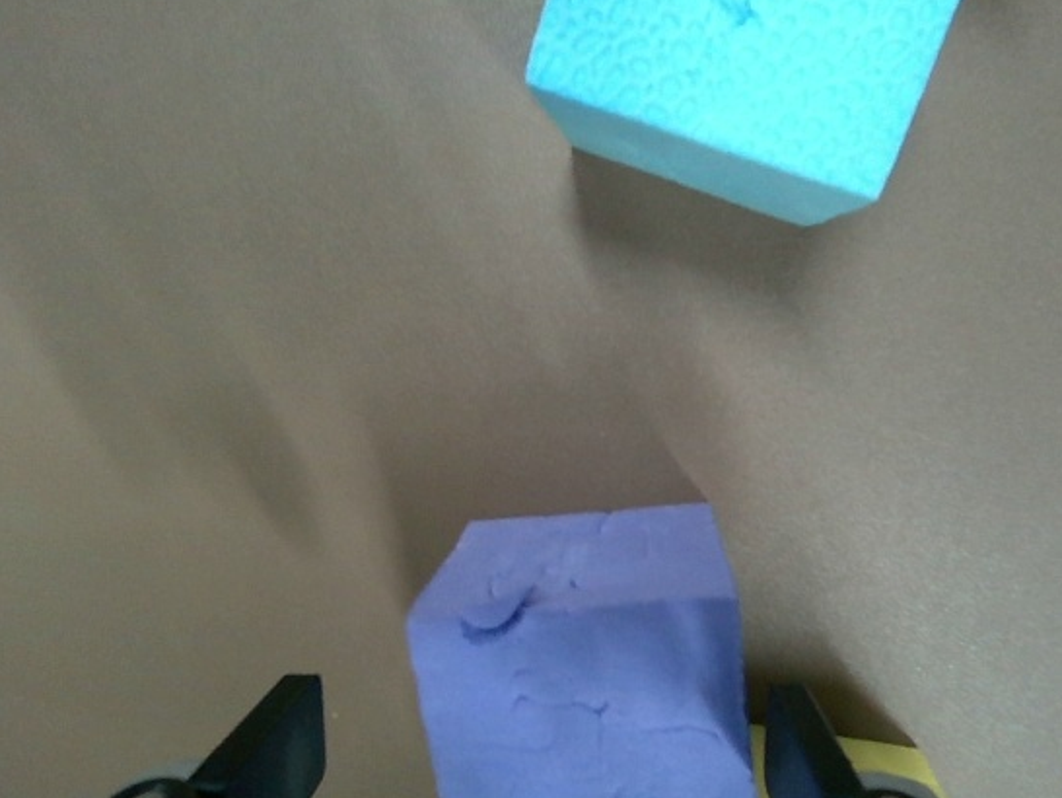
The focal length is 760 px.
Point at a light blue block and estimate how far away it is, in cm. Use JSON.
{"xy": [755, 67], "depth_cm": 11.4}
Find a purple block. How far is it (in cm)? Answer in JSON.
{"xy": [590, 709], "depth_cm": 13.7}
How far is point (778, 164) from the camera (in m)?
0.117
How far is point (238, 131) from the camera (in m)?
0.180
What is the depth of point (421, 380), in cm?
19.0
